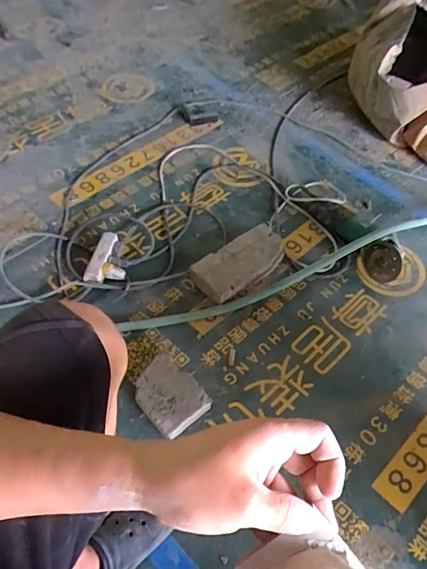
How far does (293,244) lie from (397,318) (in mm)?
299

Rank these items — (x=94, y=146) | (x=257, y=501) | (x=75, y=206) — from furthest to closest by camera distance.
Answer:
(x=94, y=146) → (x=75, y=206) → (x=257, y=501)

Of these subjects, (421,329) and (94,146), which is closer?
(421,329)

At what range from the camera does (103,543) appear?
563 millimetres

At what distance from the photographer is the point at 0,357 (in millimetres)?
355

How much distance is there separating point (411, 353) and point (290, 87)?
1.065m

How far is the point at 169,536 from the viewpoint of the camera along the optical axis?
654 millimetres

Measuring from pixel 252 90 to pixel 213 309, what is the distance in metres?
0.832

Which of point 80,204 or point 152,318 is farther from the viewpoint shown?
point 80,204

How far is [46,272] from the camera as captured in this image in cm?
95.4

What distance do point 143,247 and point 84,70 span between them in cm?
67.0

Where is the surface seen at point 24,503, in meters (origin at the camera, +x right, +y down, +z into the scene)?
(-0.125, 0.145, 0.274)

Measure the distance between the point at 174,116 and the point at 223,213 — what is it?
15.82 inches

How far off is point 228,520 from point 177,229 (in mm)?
874

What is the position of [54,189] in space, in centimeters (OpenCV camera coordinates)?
(-38.3, -22.5, 109.8)

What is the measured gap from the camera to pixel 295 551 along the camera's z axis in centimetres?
26.5

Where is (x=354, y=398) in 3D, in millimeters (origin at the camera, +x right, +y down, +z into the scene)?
(279, 224, 810)

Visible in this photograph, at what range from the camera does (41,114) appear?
3.870 feet

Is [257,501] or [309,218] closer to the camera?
[257,501]

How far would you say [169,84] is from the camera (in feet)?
4.948

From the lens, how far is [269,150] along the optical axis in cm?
135.8

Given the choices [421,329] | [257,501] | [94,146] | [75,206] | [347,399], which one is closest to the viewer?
[257,501]

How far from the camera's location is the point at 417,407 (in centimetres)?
79.4
